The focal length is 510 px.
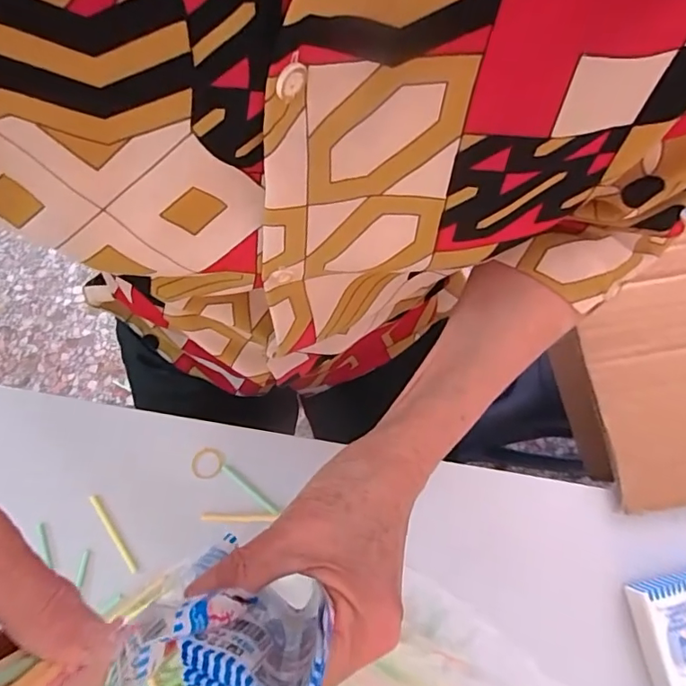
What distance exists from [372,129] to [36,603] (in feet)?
0.673

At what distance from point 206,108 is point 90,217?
0.252 feet

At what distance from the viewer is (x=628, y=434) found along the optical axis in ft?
1.304

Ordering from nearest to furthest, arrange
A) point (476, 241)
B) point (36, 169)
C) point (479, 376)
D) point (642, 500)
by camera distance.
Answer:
point (36, 169) < point (476, 241) < point (479, 376) < point (642, 500)

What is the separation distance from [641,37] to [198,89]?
149mm

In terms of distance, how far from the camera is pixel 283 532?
22.5cm

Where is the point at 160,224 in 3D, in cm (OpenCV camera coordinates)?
(-8.4, -5.5, 22.5)

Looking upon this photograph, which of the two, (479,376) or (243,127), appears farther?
(479,376)

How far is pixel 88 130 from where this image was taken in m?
0.194

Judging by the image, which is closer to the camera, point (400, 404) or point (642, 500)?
point (400, 404)

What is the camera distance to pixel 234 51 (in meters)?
0.176

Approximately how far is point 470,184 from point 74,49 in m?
0.160

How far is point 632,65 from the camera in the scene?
181mm

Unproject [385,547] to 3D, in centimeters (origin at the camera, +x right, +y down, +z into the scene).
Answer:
(1.7, 8.8, 22.5)

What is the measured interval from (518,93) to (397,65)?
0.148 feet

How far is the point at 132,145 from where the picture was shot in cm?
20.0

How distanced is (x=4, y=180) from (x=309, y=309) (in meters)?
0.159

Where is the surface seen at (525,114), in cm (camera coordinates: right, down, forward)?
(6.6, -8.5, 19.8)

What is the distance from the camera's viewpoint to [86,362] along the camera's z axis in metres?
0.995

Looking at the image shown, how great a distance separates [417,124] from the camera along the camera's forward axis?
0.671 ft

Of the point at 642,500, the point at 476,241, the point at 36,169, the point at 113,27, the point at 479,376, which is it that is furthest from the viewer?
the point at 642,500

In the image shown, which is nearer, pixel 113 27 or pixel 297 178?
pixel 113 27

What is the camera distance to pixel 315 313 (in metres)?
0.291
